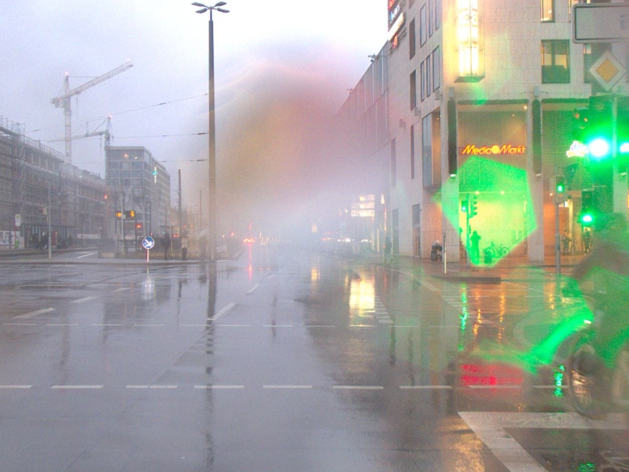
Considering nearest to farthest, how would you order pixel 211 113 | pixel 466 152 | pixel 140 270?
pixel 140 270, pixel 211 113, pixel 466 152

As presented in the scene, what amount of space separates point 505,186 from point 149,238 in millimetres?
23401

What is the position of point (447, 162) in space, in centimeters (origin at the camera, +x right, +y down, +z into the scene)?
(802, -423, 4486)

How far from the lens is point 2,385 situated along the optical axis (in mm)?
7506

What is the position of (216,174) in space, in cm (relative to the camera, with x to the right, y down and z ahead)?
(-594, -354, 4506)

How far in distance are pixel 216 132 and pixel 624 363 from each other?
4081 cm

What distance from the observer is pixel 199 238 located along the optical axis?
43.7 meters

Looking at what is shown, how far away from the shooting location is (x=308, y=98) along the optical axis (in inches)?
2197

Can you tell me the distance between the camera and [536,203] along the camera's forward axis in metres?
45.0

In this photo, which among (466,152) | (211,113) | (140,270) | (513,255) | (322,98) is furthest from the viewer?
(322,98)

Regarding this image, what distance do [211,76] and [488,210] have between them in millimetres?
20500

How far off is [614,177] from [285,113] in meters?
23.6

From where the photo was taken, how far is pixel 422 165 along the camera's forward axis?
167ft

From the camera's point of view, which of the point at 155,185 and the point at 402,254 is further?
the point at 402,254

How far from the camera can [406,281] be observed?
56401 mm

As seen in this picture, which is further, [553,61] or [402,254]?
[402,254]

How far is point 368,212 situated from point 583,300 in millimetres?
50804

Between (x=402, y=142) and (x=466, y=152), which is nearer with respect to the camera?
(x=466, y=152)

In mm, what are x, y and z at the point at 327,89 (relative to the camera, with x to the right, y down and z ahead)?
(988, -10479, 55744)

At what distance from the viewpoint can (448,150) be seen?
44.8 m

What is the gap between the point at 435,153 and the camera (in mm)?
48223

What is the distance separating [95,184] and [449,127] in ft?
68.4

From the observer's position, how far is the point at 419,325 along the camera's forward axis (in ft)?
183
